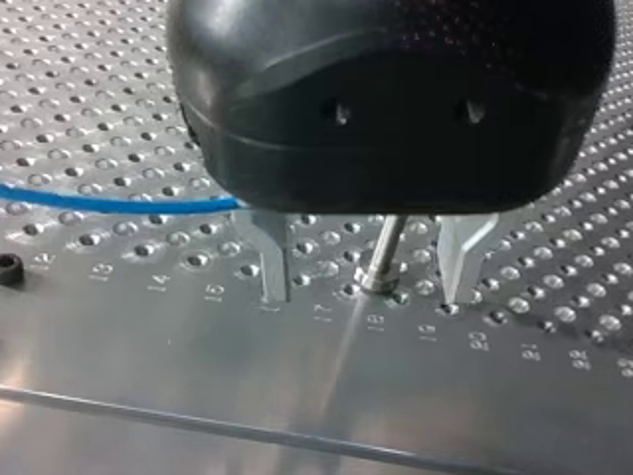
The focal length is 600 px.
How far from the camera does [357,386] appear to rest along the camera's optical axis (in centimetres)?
19.6

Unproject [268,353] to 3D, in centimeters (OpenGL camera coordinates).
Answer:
(-1.6, -3.8, -19.9)

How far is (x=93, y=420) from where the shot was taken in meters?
0.168

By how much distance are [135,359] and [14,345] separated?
0.035 m

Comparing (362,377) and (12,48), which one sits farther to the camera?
(12,48)

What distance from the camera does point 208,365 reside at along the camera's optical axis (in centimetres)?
19.1

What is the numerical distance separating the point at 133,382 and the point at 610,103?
40.8 centimetres

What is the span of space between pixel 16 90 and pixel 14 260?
0.427 feet

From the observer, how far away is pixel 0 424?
0.162 m

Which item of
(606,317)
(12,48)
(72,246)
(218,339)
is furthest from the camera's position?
(12,48)

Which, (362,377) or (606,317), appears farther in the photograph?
(606,317)

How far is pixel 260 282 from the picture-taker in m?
0.225

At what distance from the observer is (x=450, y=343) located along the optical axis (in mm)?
221

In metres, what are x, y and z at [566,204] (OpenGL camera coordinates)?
(0.132, 0.017, -0.317)

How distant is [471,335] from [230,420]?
3.89 inches

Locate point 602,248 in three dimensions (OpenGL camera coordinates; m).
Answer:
(0.138, -0.005, -0.291)

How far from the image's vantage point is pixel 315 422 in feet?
0.598

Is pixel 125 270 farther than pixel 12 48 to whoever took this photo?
No

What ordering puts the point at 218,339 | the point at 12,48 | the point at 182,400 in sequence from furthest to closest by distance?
the point at 12,48 → the point at 218,339 → the point at 182,400

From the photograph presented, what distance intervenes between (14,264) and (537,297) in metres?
0.200

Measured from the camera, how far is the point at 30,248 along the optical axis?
0.215 meters

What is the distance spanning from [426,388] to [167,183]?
13.9 centimetres

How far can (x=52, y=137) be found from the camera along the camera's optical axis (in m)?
0.272
